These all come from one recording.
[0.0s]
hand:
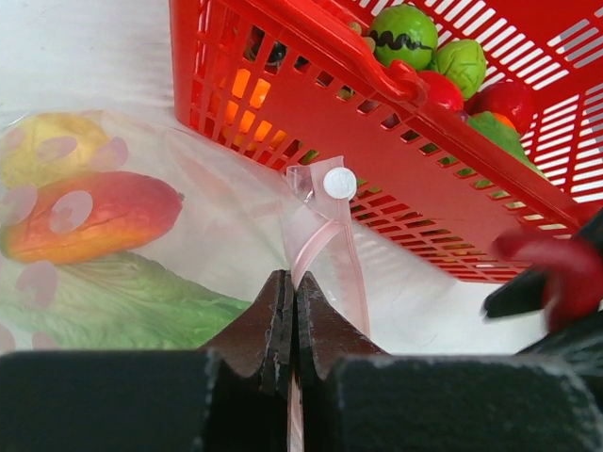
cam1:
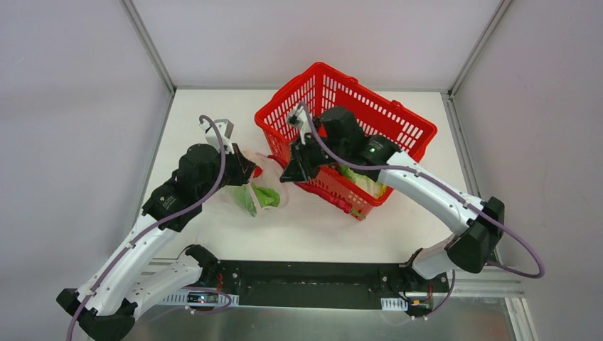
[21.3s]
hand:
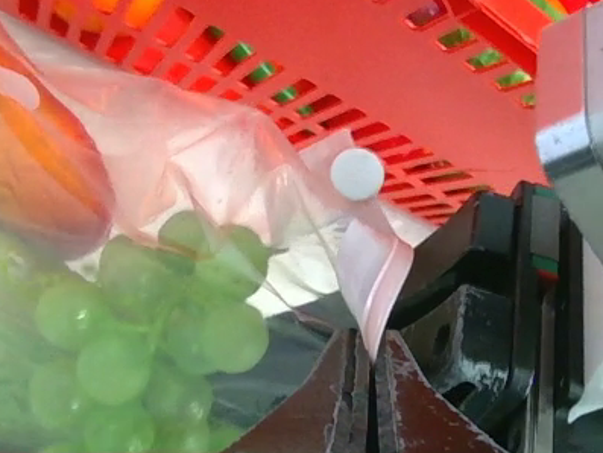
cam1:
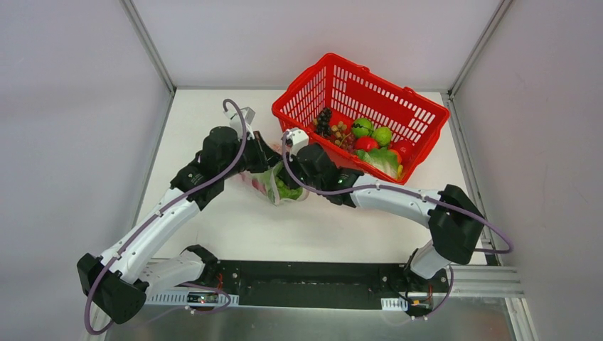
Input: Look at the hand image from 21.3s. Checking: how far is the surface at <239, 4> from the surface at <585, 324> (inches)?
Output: About 7.1 inches
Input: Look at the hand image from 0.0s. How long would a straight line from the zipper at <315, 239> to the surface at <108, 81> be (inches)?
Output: About 13.7 inches
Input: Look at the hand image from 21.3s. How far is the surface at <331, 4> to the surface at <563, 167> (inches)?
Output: About 6.1 inches
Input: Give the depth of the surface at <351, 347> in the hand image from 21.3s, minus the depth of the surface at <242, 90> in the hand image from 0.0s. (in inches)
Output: -6.0 inches
